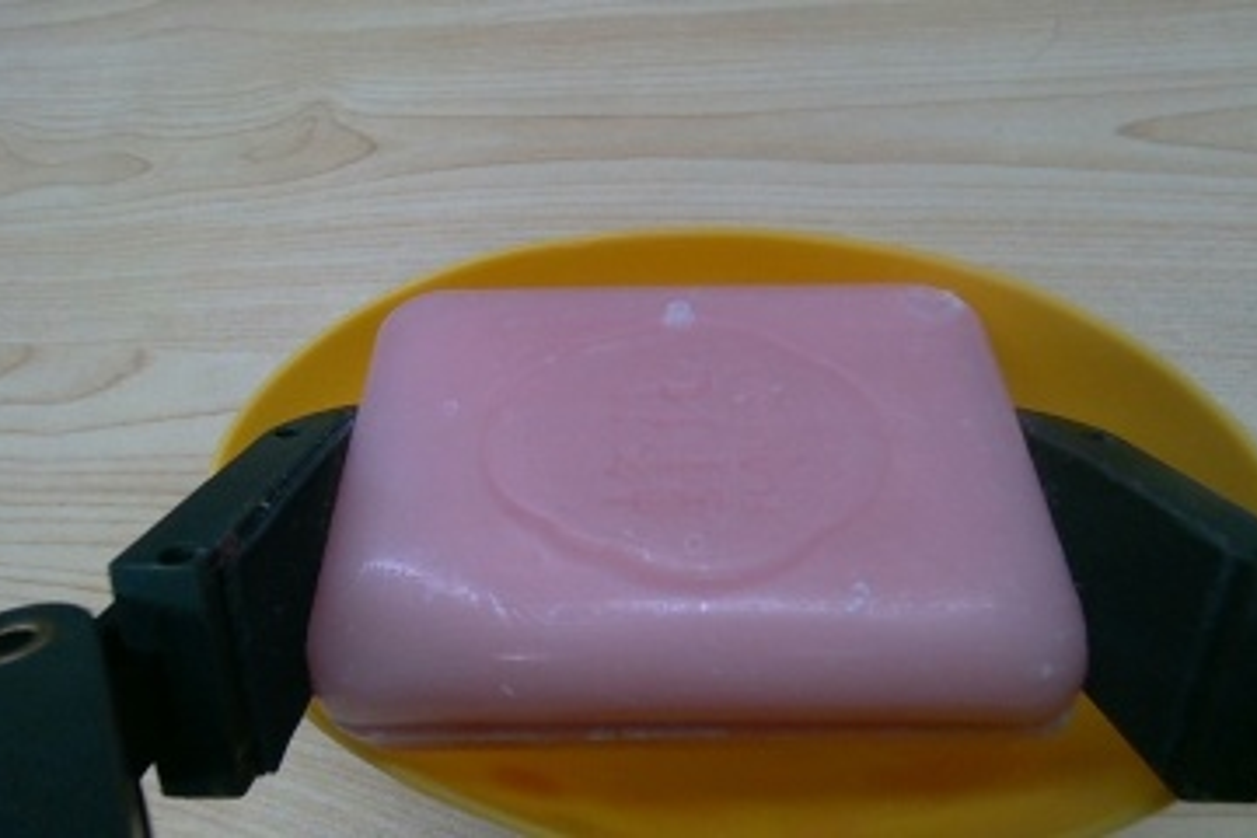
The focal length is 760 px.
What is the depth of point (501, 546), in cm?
7.3
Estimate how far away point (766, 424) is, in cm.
7.8
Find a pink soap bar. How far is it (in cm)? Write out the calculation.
Pixel: (693, 522)
Endpoints: (336, 519), (1041, 500)
Apparent span = sqrt((1041 - 336)**2 + (519 - 500)**2) = 705 px
Physical span ~ 7.1 cm
Depth = focal length * physical span / apparent span = 760 * 7.1 / 705 = 7.7 cm
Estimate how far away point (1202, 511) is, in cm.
6.8
